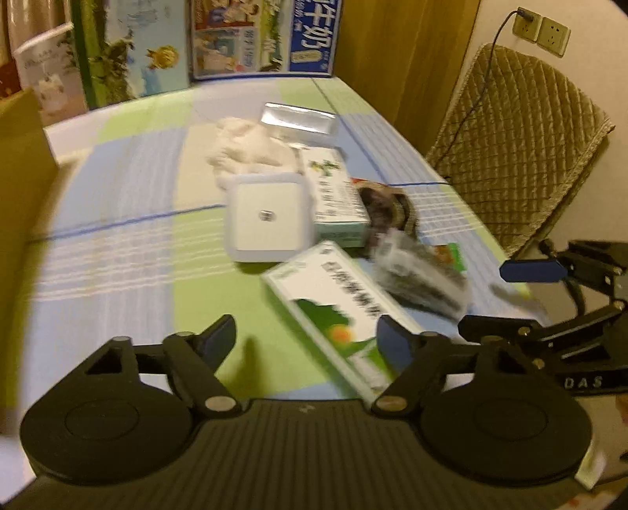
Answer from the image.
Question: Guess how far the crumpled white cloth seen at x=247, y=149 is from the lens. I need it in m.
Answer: 0.253m

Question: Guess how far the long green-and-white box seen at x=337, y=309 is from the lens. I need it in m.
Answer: 0.169m

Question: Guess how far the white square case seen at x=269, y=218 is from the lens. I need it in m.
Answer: 0.204m

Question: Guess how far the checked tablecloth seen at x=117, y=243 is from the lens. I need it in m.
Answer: 0.220m

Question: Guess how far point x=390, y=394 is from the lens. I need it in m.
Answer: 0.064m

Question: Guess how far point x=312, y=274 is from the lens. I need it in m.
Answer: 0.184m

